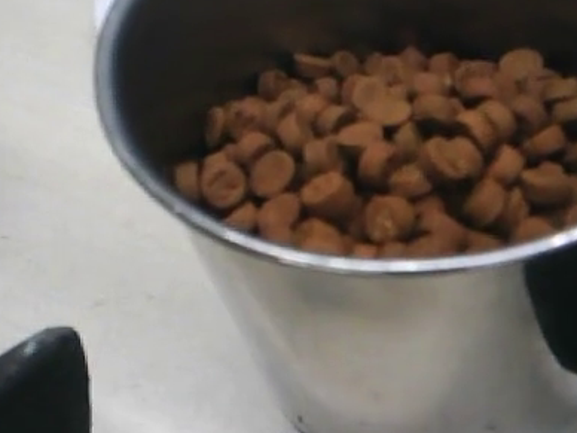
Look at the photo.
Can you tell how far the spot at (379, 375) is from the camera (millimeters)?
97

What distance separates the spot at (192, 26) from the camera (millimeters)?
120

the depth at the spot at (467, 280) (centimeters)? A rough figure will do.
7

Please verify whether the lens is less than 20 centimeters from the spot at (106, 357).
Yep

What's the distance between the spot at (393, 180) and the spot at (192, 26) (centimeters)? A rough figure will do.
4

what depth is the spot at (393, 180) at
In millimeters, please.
112

